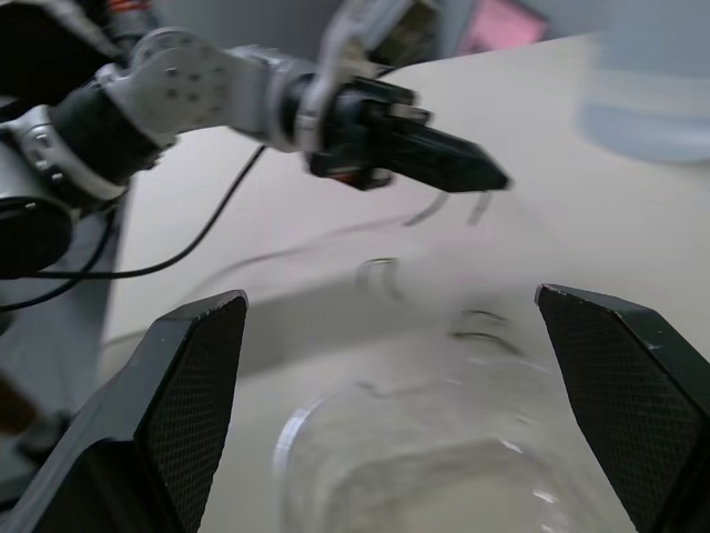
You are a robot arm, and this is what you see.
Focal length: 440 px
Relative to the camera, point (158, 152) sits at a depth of 29 cm.
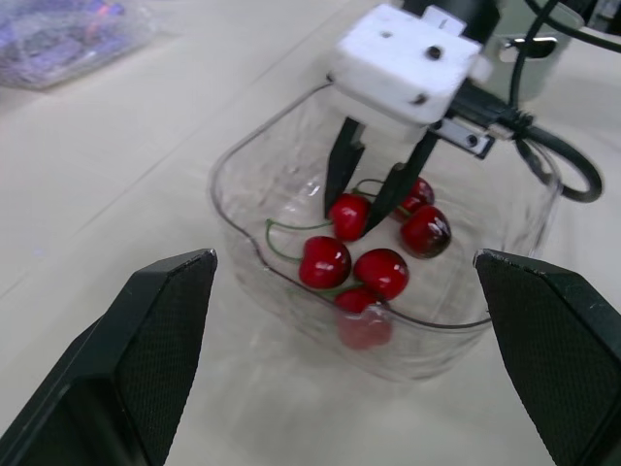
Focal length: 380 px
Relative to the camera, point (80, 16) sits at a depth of 39 cm.
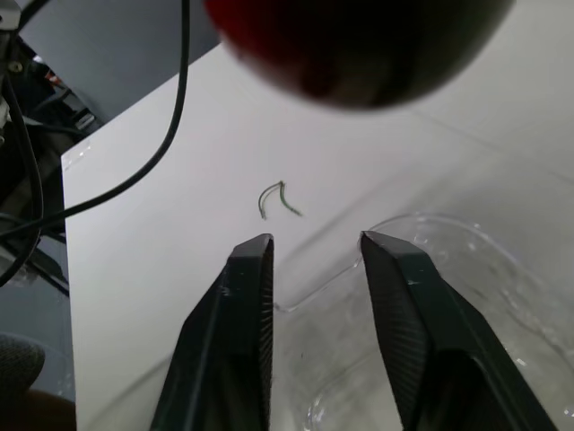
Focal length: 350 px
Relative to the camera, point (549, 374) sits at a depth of 16 cm.
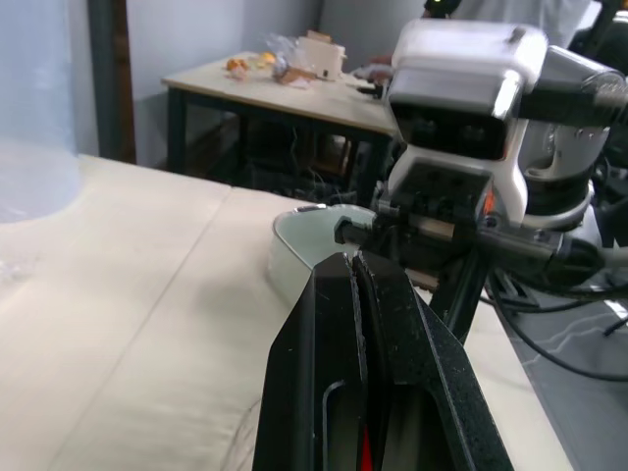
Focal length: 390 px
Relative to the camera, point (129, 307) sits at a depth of 38 cm.
